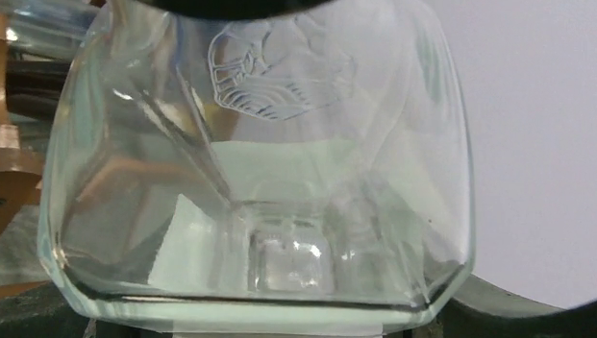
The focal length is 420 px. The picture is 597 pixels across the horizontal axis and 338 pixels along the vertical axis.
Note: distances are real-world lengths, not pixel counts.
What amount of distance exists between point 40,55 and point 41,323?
427mm

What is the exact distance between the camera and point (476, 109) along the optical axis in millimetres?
486

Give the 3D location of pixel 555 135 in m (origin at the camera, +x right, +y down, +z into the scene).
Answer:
(0.281, -0.036, 0.456)

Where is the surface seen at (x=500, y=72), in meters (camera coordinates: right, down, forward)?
(0.228, -0.109, 0.472)

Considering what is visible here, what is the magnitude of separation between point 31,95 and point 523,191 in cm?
52.3

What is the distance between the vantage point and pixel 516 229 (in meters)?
0.487

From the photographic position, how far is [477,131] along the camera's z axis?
48.9cm

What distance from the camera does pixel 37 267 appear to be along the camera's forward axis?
457mm

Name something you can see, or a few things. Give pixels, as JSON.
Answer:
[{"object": "clear bottle", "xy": [266, 191]}]

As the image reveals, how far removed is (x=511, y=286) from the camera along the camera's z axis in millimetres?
500

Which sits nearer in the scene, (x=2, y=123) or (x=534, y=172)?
(x=2, y=123)

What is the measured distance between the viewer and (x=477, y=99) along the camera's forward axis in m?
0.484

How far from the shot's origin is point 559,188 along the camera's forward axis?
460mm

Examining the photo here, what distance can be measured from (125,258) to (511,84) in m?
0.498

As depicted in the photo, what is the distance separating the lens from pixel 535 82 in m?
0.458

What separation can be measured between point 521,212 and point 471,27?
221mm

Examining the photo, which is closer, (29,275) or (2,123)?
(2,123)

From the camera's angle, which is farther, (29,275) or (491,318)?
(29,275)
